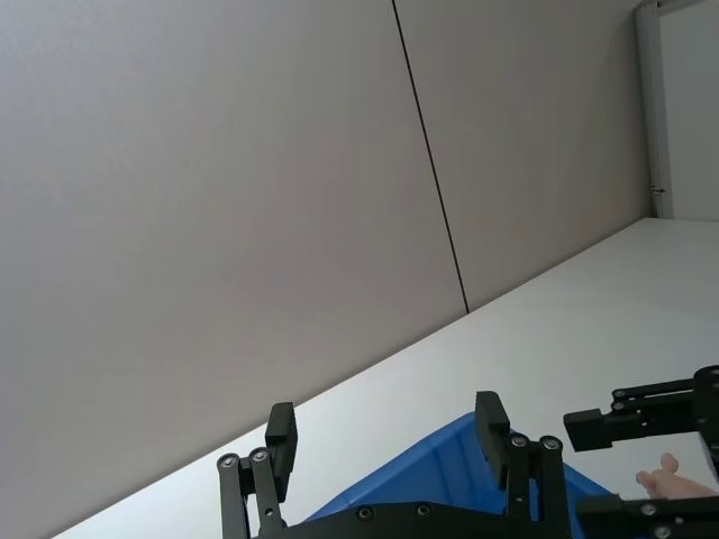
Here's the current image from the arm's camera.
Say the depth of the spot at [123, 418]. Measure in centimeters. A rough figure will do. Depth: 47 cm.
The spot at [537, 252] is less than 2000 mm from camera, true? yes
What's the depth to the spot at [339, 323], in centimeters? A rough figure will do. About 57 cm.
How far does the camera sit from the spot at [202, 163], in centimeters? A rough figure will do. 47 cm.
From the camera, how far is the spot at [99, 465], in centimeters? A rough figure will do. 46 cm, roughly.
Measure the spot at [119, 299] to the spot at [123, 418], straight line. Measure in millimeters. roughly 129 mm
